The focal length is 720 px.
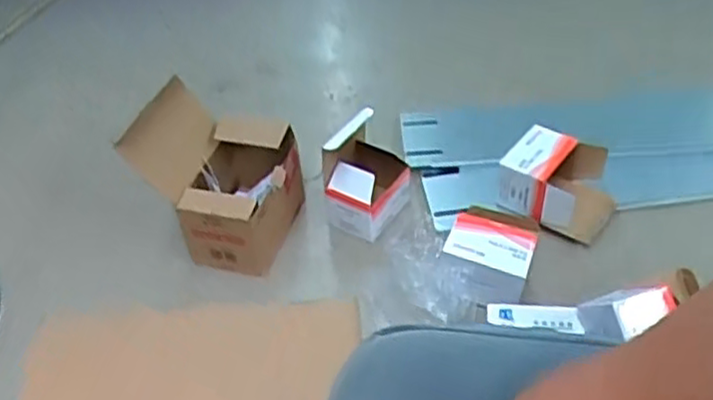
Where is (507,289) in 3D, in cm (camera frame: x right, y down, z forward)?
(19.1, 11.3, 90.9)

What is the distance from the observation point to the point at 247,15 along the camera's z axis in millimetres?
1276

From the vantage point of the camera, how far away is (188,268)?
104.0 centimetres

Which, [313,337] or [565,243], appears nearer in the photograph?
[313,337]

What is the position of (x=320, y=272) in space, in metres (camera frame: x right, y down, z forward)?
(-0.049, 0.098, 0.973)

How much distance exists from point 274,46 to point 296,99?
114 millimetres

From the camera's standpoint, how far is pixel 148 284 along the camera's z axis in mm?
1059

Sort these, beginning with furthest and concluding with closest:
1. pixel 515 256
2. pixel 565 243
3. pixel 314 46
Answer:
pixel 314 46 > pixel 565 243 > pixel 515 256

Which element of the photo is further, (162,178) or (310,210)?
(310,210)

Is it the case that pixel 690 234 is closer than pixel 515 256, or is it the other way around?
pixel 515 256

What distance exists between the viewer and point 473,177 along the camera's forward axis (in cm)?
108.9

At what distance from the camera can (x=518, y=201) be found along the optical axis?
107.1 centimetres

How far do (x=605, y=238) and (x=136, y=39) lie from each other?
3.095ft

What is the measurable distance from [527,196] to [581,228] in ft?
0.293

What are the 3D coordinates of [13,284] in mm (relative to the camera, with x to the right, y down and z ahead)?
(-512, 127, 1076)

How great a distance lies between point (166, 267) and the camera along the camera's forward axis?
1048 millimetres

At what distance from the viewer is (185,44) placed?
1.386 m

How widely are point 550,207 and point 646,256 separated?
19.2cm

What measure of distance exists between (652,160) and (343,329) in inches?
30.79

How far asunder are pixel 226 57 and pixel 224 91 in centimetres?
8.1

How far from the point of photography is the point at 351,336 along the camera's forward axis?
57.0cm

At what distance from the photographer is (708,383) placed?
285 millimetres

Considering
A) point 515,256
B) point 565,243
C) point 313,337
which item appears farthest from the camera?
point 565,243
